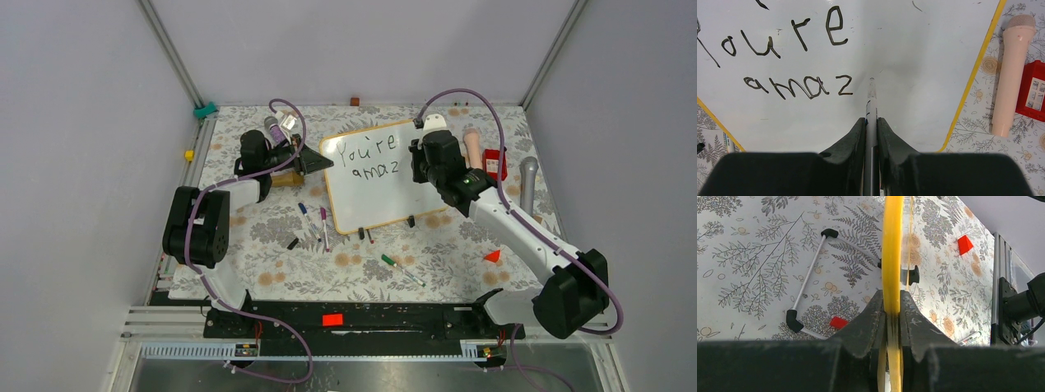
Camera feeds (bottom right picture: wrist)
The separation between the fingertips and the whiteboard seen at (x=895, y=205) measures 7 cm.
